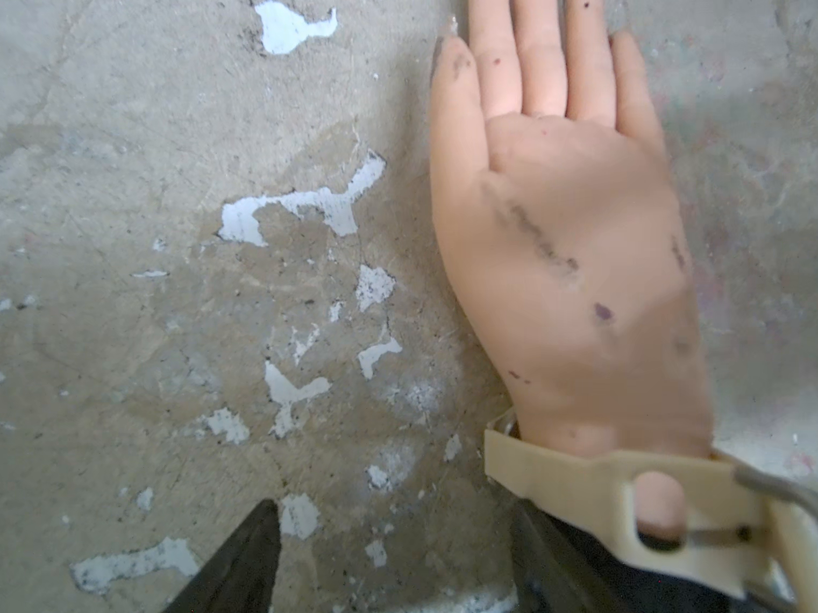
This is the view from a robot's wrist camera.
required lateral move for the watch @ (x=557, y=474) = right
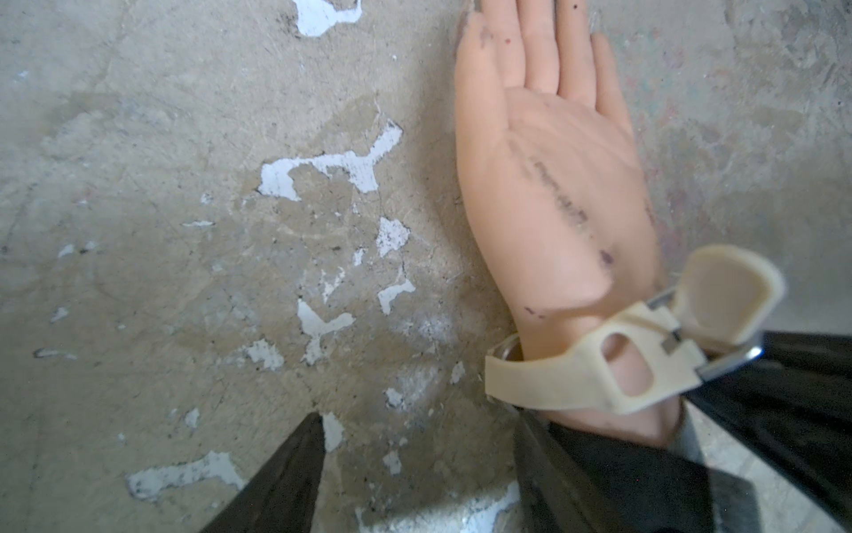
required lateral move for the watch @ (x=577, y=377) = right
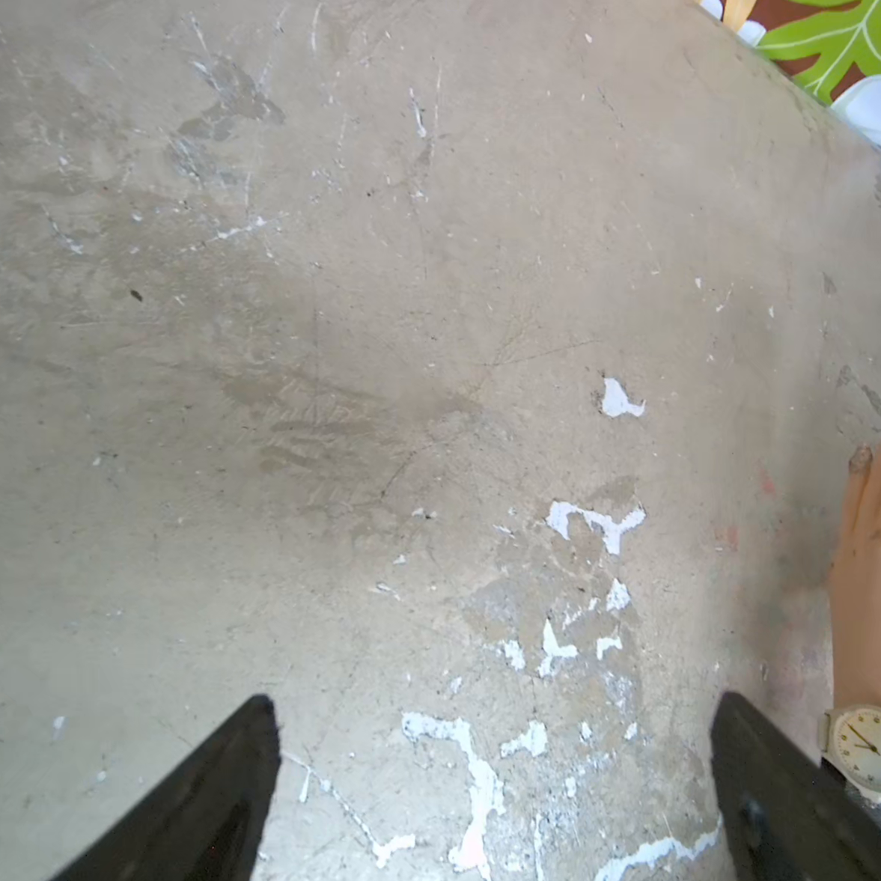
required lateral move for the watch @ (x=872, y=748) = right
